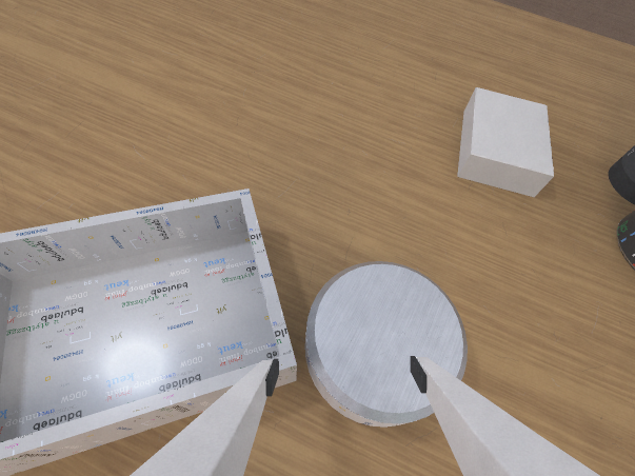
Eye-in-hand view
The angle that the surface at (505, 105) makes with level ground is 0 deg.
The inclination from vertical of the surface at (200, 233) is 0 deg.
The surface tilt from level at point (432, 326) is 0 deg.
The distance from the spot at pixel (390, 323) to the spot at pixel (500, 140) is 7.4 inches.
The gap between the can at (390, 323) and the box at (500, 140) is 4.7 inches.
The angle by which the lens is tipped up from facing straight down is 33 deg.
